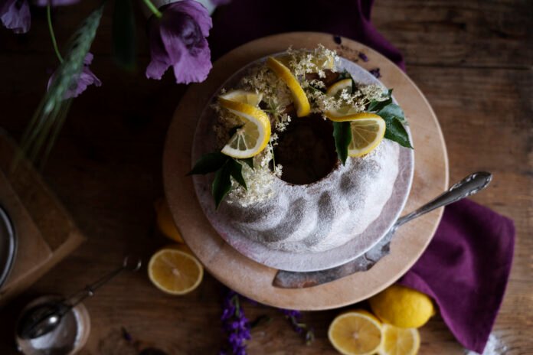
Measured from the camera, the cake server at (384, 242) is 35.7 in away.
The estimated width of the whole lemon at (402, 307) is 2.0 in.
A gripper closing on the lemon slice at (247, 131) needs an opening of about 2.1 in.
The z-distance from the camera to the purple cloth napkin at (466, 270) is 40.1 in.
